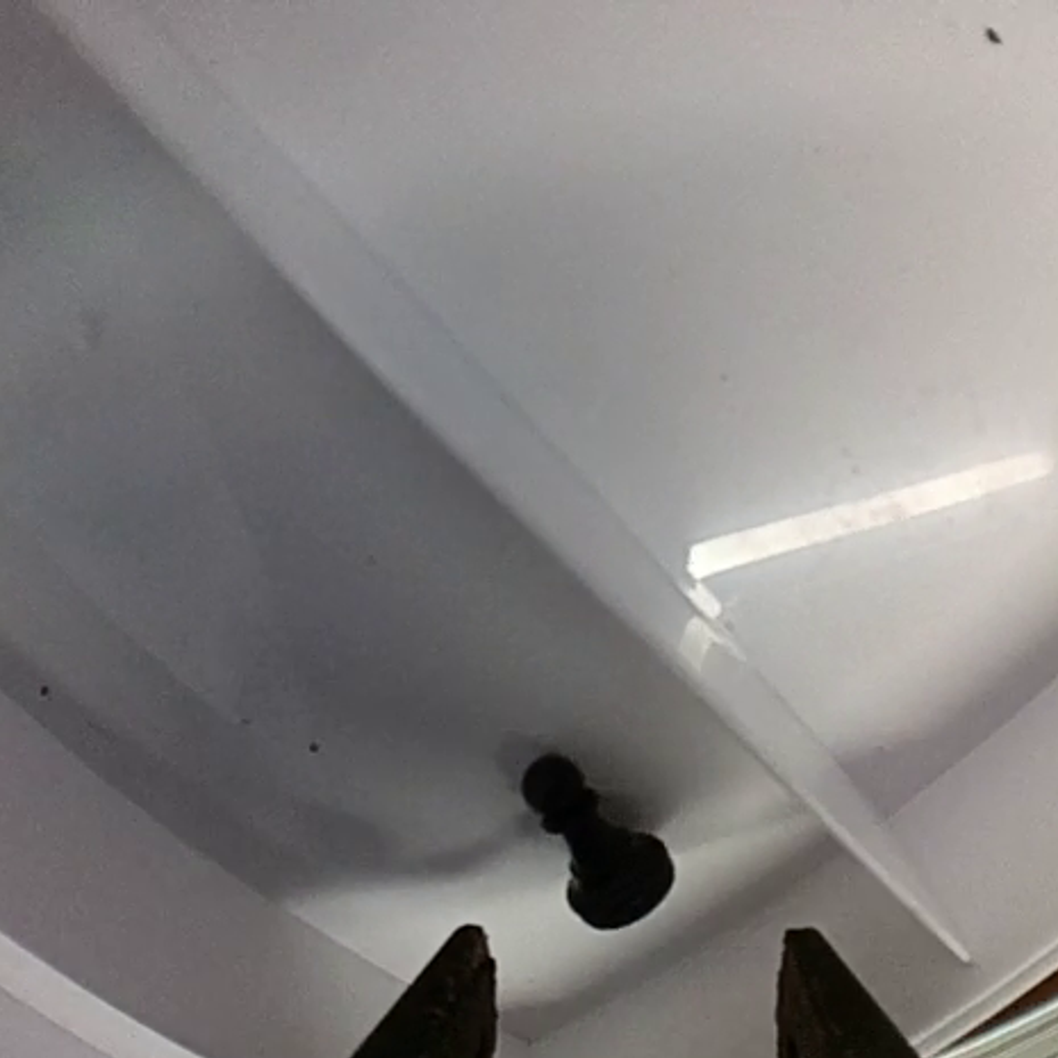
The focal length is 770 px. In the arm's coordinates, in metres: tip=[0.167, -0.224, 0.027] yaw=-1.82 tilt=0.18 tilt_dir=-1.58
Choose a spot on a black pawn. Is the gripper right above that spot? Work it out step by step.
Black pawn: at (622, 874)
Where the gripper would land: (632, 941)
Gap right in the image ≈ -0.001 m
Gap up in the image ≈ 0.012 m
Image right, in the arm's axes = (cos(yaw), sin(yaw)) = (cos(-1.82), sin(-1.82)) = (-0.247, -0.969)
Image up, in the arm's axes = (-sin(yaw), cos(yaw)) = (0.969, -0.247)
Move = gap right × image right + gap up × image up = -0.001 × (-0.247, -0.969) + 0.012 × (0.969, -0.247) = (0.012, -0.002) m
New position = tip + move = (0.167, -0.224) + (0.012, -0.002) = (0.179, -0.226) m
Length of the move = √(0.012² + (-0.002)²) = 0.012 m
Lined up (within 0.02 m)? 0.012 < 0.02, so yes
